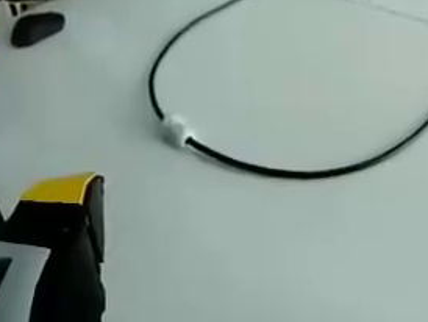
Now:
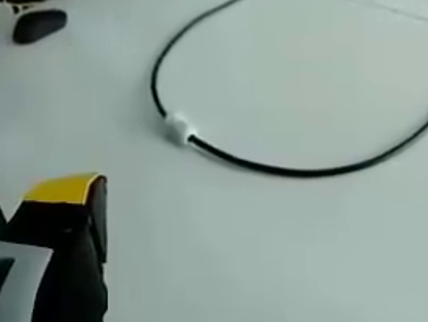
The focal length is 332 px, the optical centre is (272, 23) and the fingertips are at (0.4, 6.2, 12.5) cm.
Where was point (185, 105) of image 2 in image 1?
[182, 107]
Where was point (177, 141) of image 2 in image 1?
[175, 143]
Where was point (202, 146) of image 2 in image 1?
[200, 148]
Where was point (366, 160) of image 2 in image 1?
[364, 161]
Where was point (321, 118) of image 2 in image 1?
[314, 120]
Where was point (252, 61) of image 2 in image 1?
[247, 63]
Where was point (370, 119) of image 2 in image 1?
[364, 121]
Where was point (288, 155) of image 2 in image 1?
[286, 157]
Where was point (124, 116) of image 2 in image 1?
[121, 118]
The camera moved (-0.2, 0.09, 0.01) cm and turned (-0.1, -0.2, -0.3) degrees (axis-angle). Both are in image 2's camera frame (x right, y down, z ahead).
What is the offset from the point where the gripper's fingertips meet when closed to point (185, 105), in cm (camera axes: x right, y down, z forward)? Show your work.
In image 1: (182, 107)
Lens distortion: small
With the camera's turn undone = (182, 107) rotated by (0.1, 0.2, 0.3) degrees = (183, 106)
Shift in x = 183 − 185 = -2 px, too small to triangulate
Depth ≈ 31.5 cm
Right of the camera ≈ -8.6 cm
Down from the camera ≈ 8.1 cm
Offset = (right, down, depth) − fingertips = (-8.6, 8.1, 31.5) − (0.4, 6.2, 12.5) = (-9.0, 1.9, 19.0) cm
Between the fingers? no
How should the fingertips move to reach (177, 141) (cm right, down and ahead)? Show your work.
In image 1: (175, 143)
Lens distortion: too large to triangulate
Depth ≈ 27.1 cm
Right of the camera ≈ -8.3 cm
Down from the camera ≈ 10.3 cm
Offset = (right, down, depth) − fingertips = (-8.3, 10.3, 27.1) − (0.4, 6.2, 12.5) = (-8.7, 4.1, 14.6) cm
Between the fingers? no
